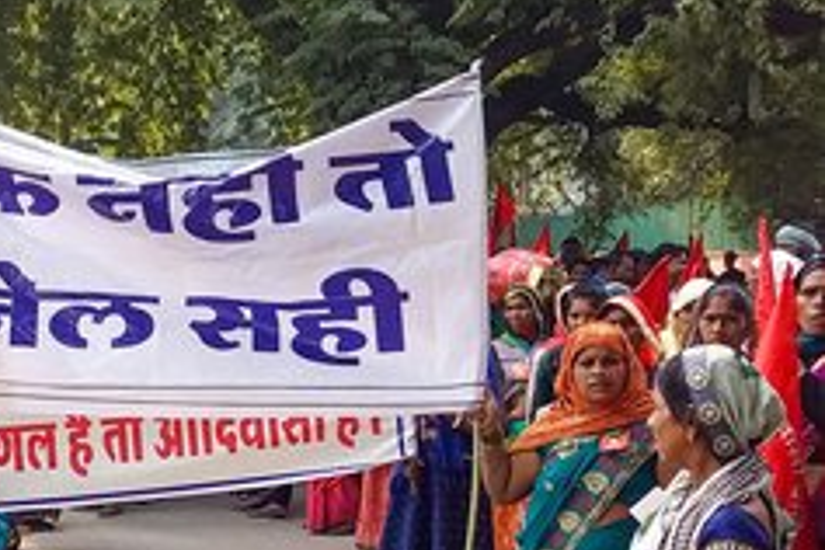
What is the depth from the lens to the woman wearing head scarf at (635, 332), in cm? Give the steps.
Edges: (607, 293), (659, 360)
True size across the view ≈ 25.3 cm
Size in the image = √((659 − 607)² + (360 − 293)²) = 85 px
Focal length ≈ 1790 px
Depth = focal length × true size / size in the image = 1790 × 25.3 / 85 = 532.8 cm
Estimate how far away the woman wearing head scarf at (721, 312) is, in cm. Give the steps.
Edges: (727, 277), (727, 347)
True size across the view ≈ 22.6 cm
Size in the image = 347 − 277 = 70 px
Depth = focal length × true size / size in the image = 1790 × 22.6 / 70 = 577.9 cm
